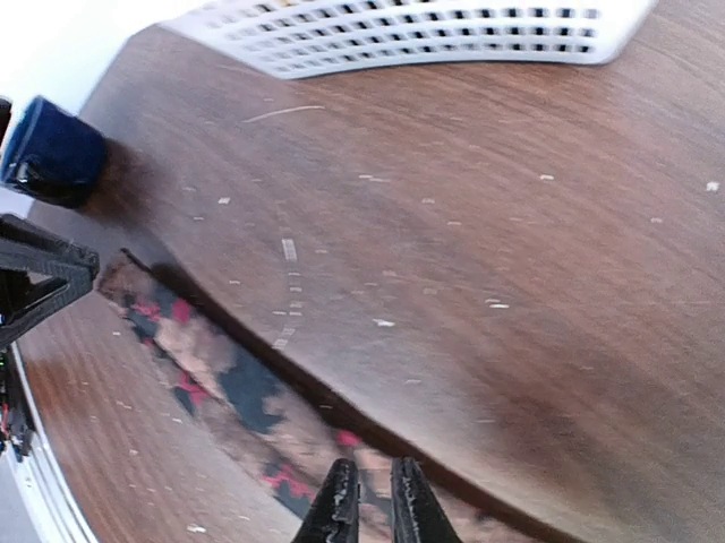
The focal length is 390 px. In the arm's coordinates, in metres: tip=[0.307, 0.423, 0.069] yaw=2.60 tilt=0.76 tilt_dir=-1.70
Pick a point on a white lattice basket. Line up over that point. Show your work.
White lattice basket: pixel (288, 39)
Going straight down, the gripper lands at: (424, 441)
Offset right in the image ≈ -0.041 m
Offset up in the image ≈ 0.174 m
Image right, in the arm's axes = (cos(yaw), sin(yaw)) = (cos(2.60), sin(2.60)) = (-0.857, 0.516)
Image up, in the arm's axes = (-sin(yaw), cos(yaw)) = (-0.516, -0.857)
Move = offset right * image right + offset up * image up = -0.041 * (-0.857, 0.516) + 0.174 * (-0.516, -0.857) = (-0.055, -0.170) m
Goal = tip + move = (0.307, 0.423) + (-0.055, -0.170) = (0.252, 0.253) m
Length of the move = sqrt((-0.055)^2 + (-0.170)^2) = 0.179 m
Lined up to begin with (within 0.02 m)? 0.179 >= 0.02, so no
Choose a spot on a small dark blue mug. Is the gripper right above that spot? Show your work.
Small dark blue mug: pixel (53, 157)
Going straight down, the gripper lands at: (424, 441)
Offset right in the image ≈ -0.280 m
Offset up in the image ≈ 0.185 m
Image right, in the arm's axes = (cos(yaw), sin(yaw)) = (cos(2.60), sin(2.60)) = (-0.857, 0.516)
Image up, in the arm's axes = (-sin(yaw), cos(yaw)) = (-0.516, -0.857)
Move = offset right * image right + offset up * image up = -0.280 * (-0.857, 0.516) + 0.185 * (-0.516, -0.857) = (0.145, -0.303) m
Goal = tip + move = (0.307, 0.423) + (0.145, -0.303) = (0.452, 0.120) m
Length of the move = sqrt(0.145^2 + (-0.303)^2) = 0.336 m
Lined up (within 0.02 m)? 0.336 >= 0.02, so no
